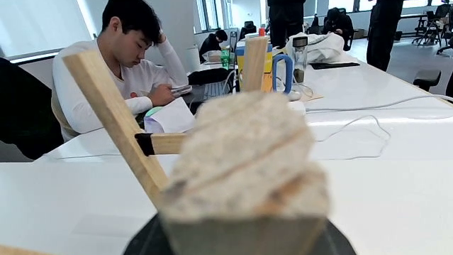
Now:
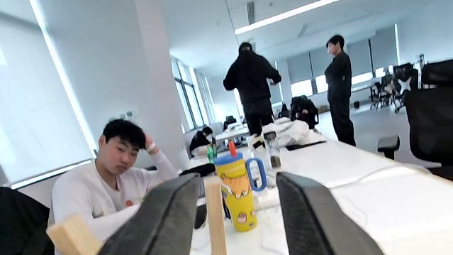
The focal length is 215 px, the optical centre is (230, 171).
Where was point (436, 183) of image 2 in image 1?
out of view
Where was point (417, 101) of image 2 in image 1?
out of view
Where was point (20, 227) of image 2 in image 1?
[23, 104]
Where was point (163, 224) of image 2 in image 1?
on the gripper
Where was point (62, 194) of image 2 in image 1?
[64, 69]
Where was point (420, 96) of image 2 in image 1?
out of view
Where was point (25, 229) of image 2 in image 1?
[28, 106]
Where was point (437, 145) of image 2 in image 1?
out of view
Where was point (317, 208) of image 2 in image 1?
on the gripper
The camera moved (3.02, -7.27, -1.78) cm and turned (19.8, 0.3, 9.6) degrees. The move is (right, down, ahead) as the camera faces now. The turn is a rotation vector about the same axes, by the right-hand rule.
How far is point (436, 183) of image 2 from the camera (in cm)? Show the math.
Same point in image 1: out of view, so can't triangulate
Estimated depth ≈ 56.2 cm
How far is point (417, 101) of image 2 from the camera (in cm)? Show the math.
Same point in image 1: out of view, so can't triangulate
Estimated depth ≈ 125.7 cm
